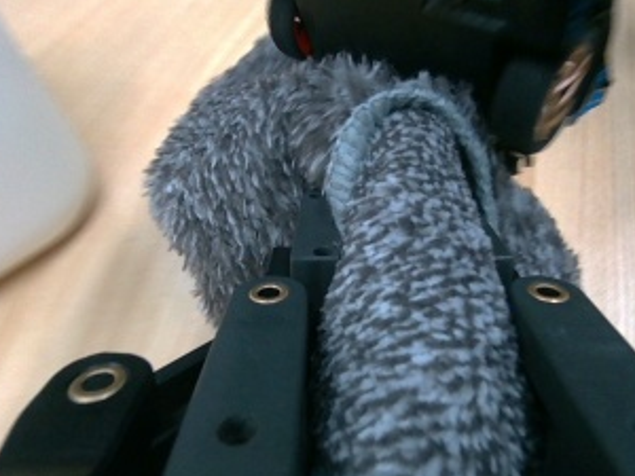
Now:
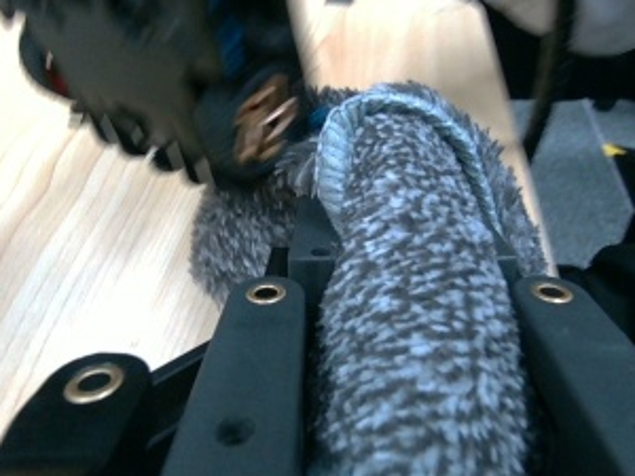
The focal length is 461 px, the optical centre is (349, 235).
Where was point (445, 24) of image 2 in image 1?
out of view
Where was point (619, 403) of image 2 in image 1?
on the gripper
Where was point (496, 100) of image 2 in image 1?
out of view
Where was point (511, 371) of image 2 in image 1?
on the gripper
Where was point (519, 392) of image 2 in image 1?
on the gripper
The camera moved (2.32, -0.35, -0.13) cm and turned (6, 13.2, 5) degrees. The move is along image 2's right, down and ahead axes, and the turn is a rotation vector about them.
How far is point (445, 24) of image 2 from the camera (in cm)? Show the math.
Same point in image 1: out of view, so can't triangulate
Depth by eye ≈ 35.2 cm
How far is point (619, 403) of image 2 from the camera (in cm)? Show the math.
Same point in image 1: it moves with the camera, so can't triangulate
Depth by eye ≈ 5.4 cm
